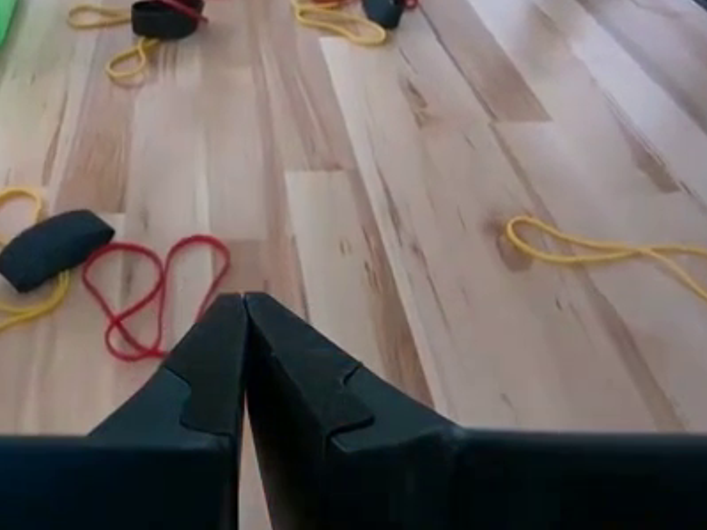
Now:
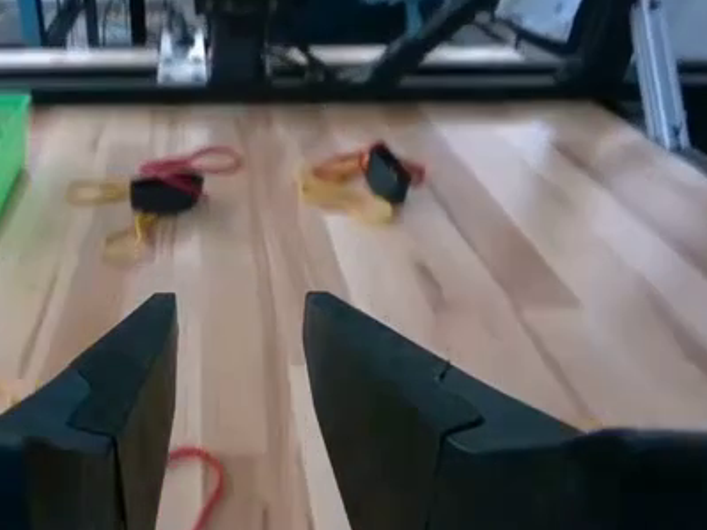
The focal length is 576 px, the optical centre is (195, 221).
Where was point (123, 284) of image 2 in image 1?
[131, 103]
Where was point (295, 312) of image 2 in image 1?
[290, 128]
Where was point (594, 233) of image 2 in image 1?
[574, 56]
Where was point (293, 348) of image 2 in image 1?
[289, 159]
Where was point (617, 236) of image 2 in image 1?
[595, 59]
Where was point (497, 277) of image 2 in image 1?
[478, 95]
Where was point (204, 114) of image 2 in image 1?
out of view
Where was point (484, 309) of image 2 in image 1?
[464, 123]
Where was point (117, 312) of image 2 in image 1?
[128, 127]
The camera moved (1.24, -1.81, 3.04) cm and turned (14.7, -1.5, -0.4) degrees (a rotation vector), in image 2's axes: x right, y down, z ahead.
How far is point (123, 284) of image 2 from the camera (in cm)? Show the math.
In image 1: (131, 103)
Lens distortion: small
Without the rotation = (131, 103) rotated by (-14.7, 1.5, 0.4) degrees = (148, 252)
Shift in y = 252 - 284 = -32 px
Pixels from centre = 252 - 221 = 31 px
Depth = (focal length · move down - pixels from centre · move ahead) / shift = (576 · (-1.81) - 31 · 3.04) / (-32) = (-1042.56 - 94.24) / (-32) = -1136.8 / (-32) = 35.5 cm
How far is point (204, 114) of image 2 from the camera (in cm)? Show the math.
In image 1: out of view, so can't triangulate
Depth ≈ 56.0 cm
